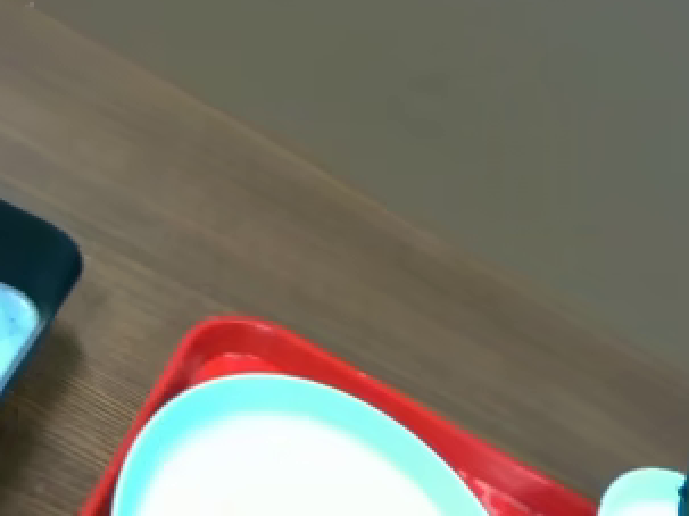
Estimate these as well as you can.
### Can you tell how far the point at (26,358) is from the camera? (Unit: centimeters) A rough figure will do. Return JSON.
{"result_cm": 30}

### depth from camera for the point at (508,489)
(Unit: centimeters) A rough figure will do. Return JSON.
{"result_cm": 40}

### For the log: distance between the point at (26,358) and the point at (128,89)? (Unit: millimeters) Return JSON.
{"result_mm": 307}

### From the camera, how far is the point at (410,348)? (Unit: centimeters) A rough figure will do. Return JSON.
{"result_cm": 48}

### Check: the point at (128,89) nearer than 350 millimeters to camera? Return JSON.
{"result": false}

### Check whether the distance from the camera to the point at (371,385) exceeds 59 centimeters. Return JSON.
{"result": false}

